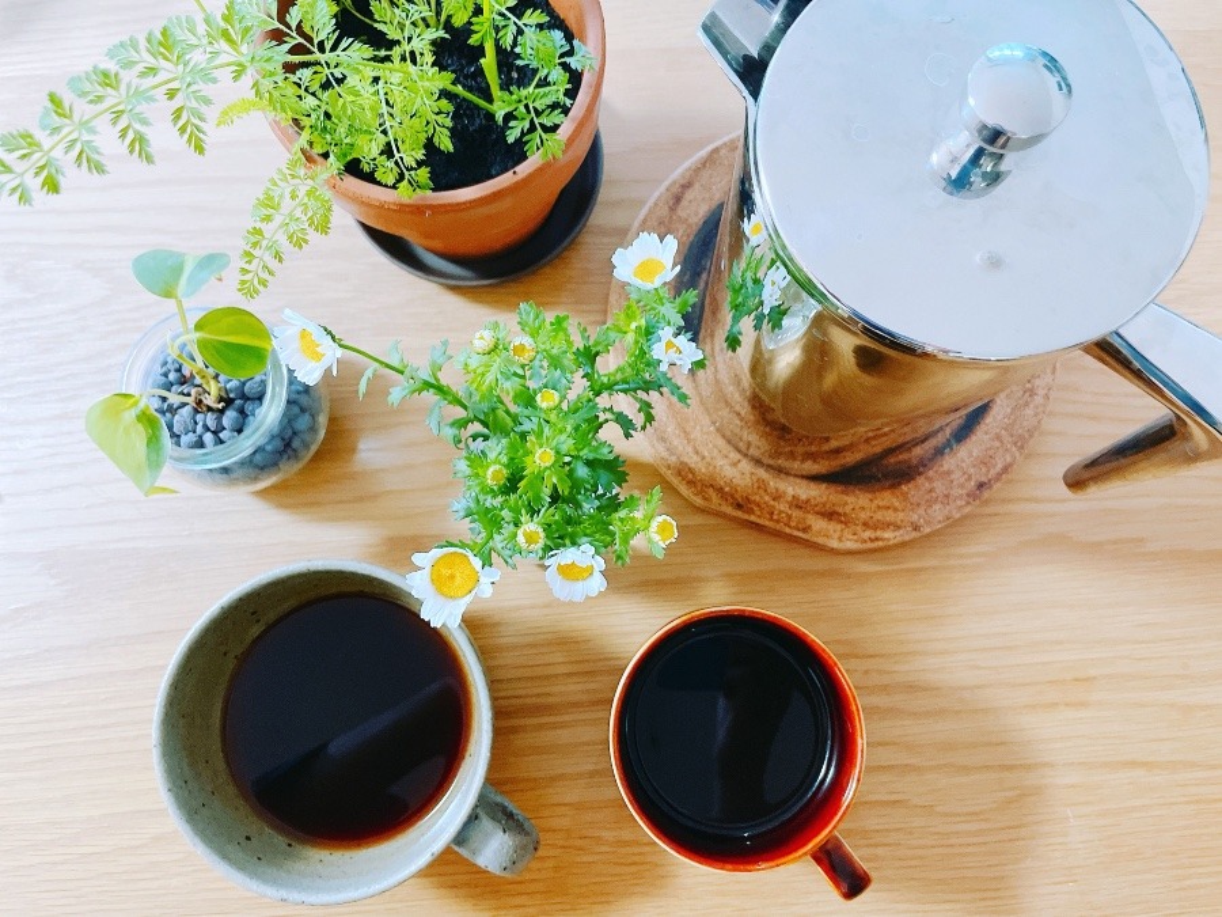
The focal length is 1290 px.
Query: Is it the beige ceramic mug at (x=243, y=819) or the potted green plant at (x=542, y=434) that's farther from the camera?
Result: the beige ceramic mug
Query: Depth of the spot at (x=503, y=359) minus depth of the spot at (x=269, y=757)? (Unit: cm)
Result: -7.8 centimeters
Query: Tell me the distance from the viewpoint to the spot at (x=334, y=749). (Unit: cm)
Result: 41.2 centimeters
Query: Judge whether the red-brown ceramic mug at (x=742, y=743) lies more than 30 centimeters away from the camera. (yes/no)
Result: yes
